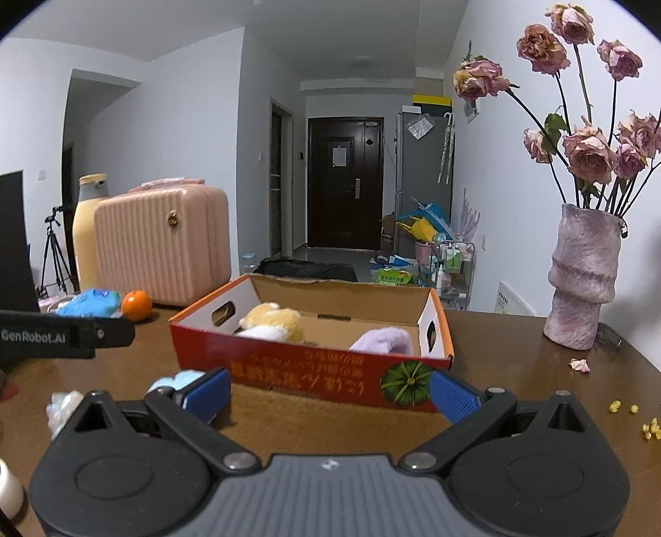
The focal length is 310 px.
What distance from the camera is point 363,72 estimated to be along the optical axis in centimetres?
342.5

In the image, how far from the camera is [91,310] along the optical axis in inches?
16.22

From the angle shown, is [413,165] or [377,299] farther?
[413,165]

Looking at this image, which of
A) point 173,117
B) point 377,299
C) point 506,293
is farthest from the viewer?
point 173,117

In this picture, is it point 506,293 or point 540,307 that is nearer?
point 540,307

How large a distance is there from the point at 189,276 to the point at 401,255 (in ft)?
8.88

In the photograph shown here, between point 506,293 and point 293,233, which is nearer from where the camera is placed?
point 506,293

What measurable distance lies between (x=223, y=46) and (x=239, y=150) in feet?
3.89

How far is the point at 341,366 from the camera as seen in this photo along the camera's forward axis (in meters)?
0.30

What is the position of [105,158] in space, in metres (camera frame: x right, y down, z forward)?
(-2.780, -1.712, 2.723)

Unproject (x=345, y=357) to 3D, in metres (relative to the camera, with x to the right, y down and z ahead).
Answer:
(0.013, 0.058, 0.298)

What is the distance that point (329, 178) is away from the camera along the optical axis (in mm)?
4569

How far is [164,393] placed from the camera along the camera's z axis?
0.09 m

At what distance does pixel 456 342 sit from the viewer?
17.83 inches

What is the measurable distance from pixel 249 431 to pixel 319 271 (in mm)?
1074

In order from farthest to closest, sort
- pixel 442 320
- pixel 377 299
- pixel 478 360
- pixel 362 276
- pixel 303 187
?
pixel 303 187, pixel 362 276, pixel 377 299, pixel 478 360, pixel 442 320

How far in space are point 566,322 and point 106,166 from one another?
4.25 meters

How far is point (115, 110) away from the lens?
2.50m

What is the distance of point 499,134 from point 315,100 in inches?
148.93

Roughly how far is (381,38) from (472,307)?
9.547 feet

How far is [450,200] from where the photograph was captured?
2.73m

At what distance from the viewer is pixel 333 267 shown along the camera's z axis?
4.262ft

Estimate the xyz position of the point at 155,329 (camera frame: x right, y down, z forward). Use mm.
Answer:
(-306, 55, 473)
